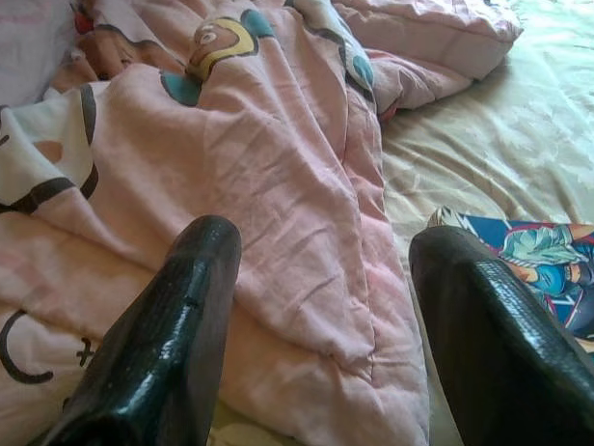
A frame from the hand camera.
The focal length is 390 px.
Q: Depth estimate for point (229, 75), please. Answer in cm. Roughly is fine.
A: 26 centimetres.
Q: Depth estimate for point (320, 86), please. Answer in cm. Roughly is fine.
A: 31 centimetres.
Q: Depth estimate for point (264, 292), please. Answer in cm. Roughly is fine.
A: 22 centimetres.
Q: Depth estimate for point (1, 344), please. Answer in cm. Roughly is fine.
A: 20 centimetres.
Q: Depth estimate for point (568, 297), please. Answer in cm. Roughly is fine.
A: 28 centimetres.
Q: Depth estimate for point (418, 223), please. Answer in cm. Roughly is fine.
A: 33 centimetres.
